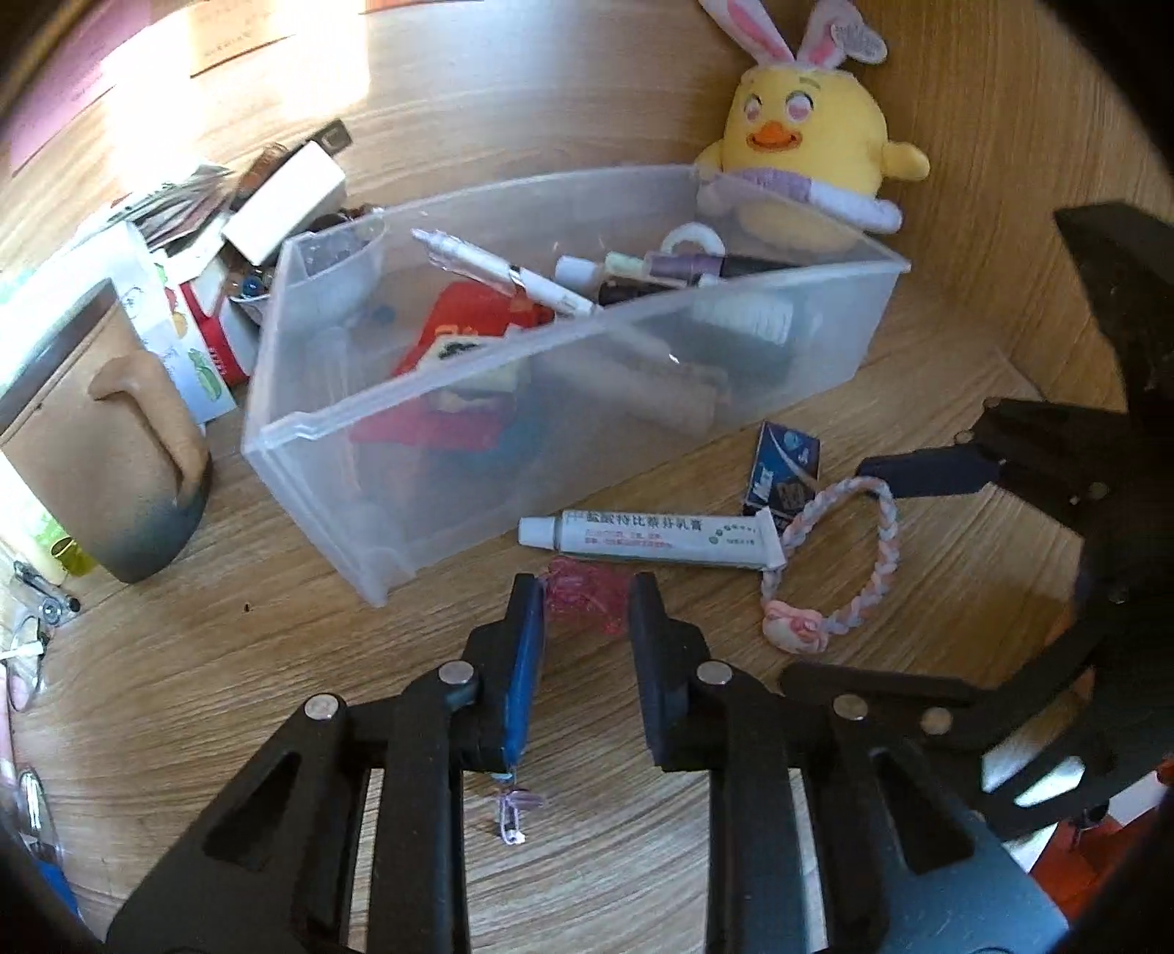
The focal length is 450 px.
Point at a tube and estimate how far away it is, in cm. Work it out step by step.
Pixel: (711, 541)
Opposite edges: (519, 541), (779, 538)
Size in the image = sqrt((779 - 519)^2 + (541 - 538)^2) = 260 px
True size ≈ 8.5 cm
Distance from the camera = focal length * true size / size in the image = 450 * 8.5 / 260 = 14.7 cm
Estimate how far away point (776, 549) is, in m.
0.135
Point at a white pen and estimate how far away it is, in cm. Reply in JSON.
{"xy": [450, 253], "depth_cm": 17.8}
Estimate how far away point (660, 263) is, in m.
0.221
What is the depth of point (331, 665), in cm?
11.8
